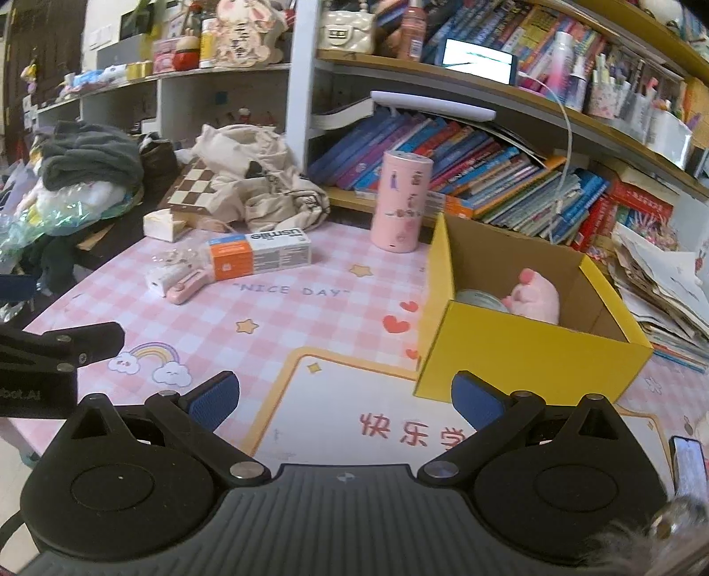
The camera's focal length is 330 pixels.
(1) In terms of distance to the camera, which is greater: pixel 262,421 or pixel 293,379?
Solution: pixel 293,379
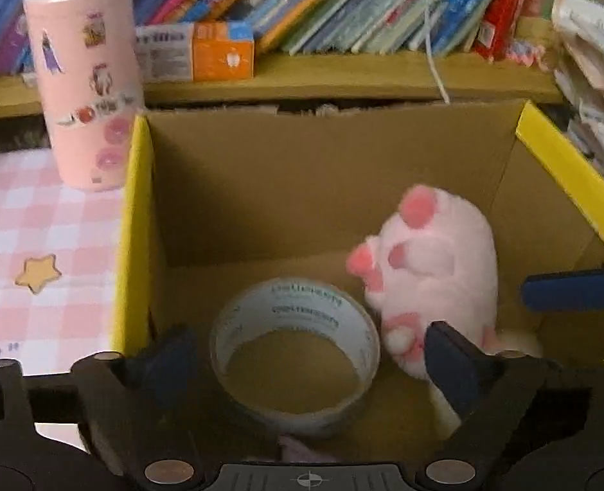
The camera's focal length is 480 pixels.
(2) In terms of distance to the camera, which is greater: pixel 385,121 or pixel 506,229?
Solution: pixel 506,229
